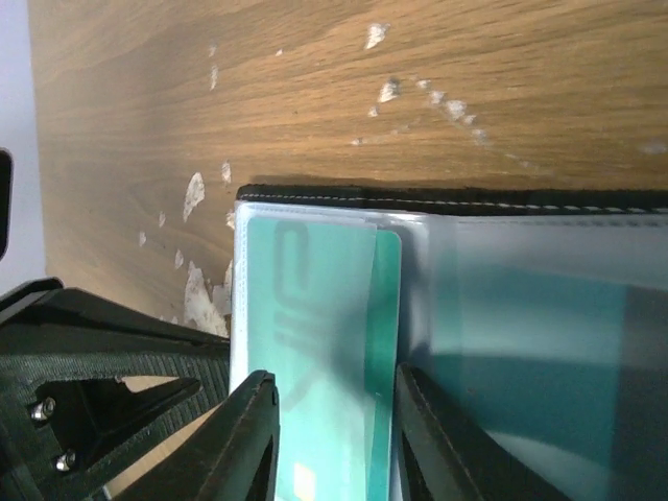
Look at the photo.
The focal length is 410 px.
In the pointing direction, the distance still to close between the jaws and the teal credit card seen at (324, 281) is 22 mm.
